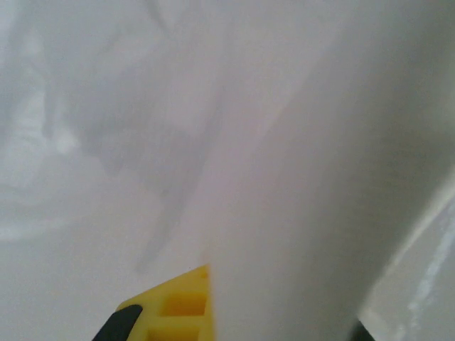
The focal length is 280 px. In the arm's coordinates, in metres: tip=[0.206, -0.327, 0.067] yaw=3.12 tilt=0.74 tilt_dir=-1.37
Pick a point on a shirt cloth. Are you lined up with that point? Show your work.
Shirt cloth: at (235, 142)
Going straight down, the gripper lands at: (251, 265)
Error right in the image ≈ -0.006 m
Error up in the image ≈ 0.064 m
Image right, in the arm's axes = (cos(yaw), sin(yaw)) = (cos(3.12), sin(3.12)) = (-1.000, 0.022)
Image up, in the arm's axes = (-sin(yaw), cos(yaw)) = (-0.022, -1.000)
Move = error right * image right + error up * image up = -0.006 * (-1.000, 0.022) + 0.064 * (-0.022, -1.000) = (0.005, -0.064) m
Target = tip + move = (0.206, -0.327) + (0.005, -0.064) = (0.211, -0.391) m
Distance to move = sqrt(0.005^2 + (-0.064)^2) = 0.064 m
Lined up (within 0.02 m)? 0.064 >= 0.02, so no
